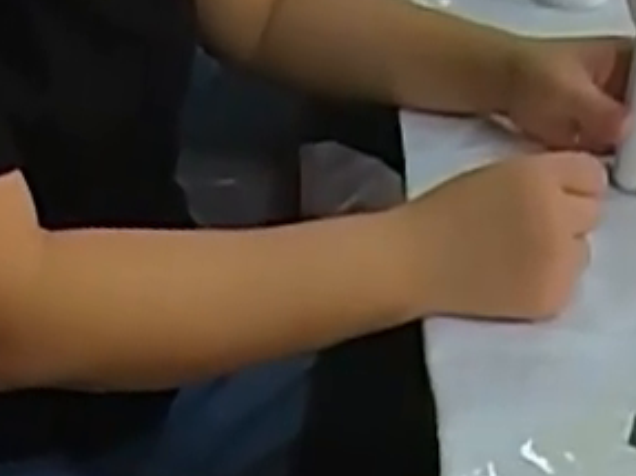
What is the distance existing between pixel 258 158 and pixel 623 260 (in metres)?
0.708

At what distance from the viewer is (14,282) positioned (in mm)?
544

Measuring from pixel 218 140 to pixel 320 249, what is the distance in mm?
755

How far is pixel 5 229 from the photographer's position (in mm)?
540

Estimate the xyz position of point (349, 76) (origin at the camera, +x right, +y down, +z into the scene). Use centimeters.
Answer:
(2.0, -10.5, 85.7)

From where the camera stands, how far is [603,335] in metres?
0.609

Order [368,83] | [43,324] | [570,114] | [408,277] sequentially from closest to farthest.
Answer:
[43,324], [408,277], [570,114], [368,83]

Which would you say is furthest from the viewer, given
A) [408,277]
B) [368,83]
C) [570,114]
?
[368,83]

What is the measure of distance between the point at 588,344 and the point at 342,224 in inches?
4.94

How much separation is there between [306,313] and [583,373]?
0.126 m

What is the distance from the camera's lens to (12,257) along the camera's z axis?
0.542 meters

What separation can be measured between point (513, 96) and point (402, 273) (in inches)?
8.16

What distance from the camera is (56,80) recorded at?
0.639m

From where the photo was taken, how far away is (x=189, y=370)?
0.583 m

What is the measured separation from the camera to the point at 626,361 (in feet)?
1.957

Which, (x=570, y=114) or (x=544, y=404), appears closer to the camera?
(x=544, y=404)

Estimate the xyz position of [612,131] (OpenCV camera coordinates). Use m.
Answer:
(0.162, -0.059, 0.728)

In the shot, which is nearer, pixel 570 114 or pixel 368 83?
pixel 570 114

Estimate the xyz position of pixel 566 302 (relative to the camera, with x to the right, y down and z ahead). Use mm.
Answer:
(118, 30, 628)

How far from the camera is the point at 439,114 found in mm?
814

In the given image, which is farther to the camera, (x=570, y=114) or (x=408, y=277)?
(x=570, y=114)

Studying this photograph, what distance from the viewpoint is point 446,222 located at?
2.024 feet
